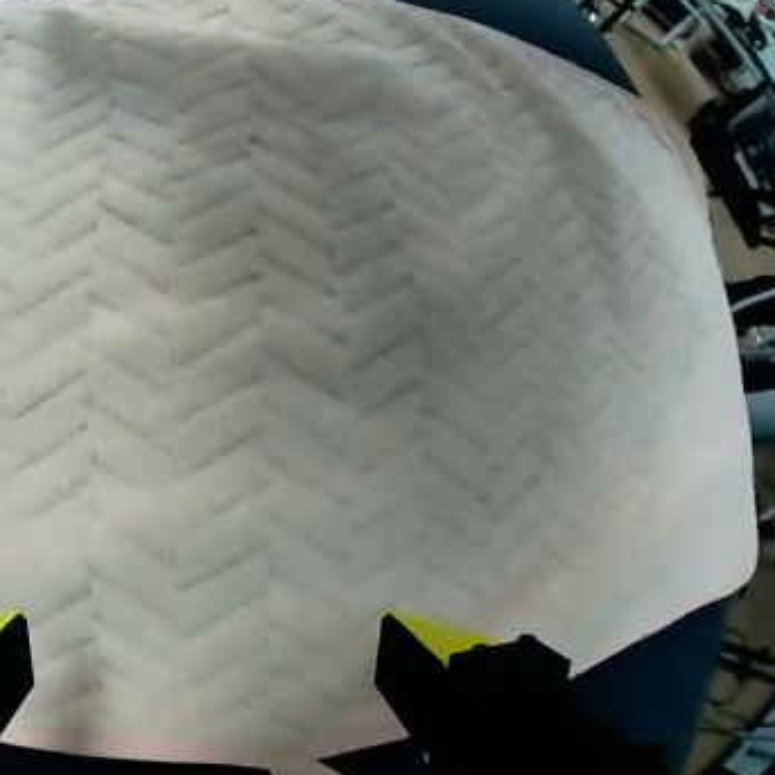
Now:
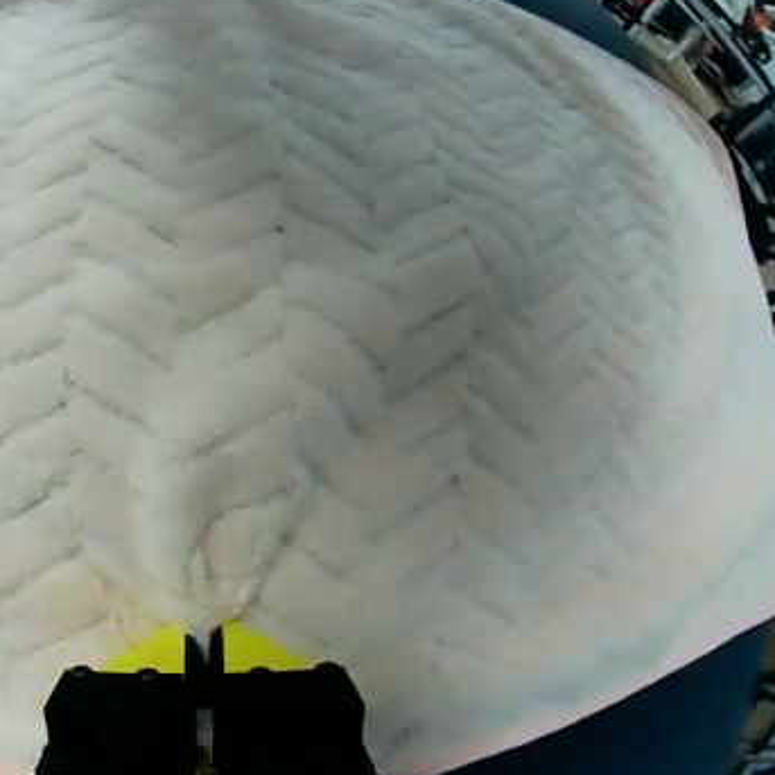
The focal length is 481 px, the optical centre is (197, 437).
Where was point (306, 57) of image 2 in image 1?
[283, 112]
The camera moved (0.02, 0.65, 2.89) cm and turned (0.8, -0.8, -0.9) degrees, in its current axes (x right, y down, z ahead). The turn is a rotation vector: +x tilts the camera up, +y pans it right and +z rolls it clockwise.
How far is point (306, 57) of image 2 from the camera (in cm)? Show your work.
Same point in image 1: (283, 112)
Lens distortion: too large to triangulate
Depth by eye: about 11.5 cm
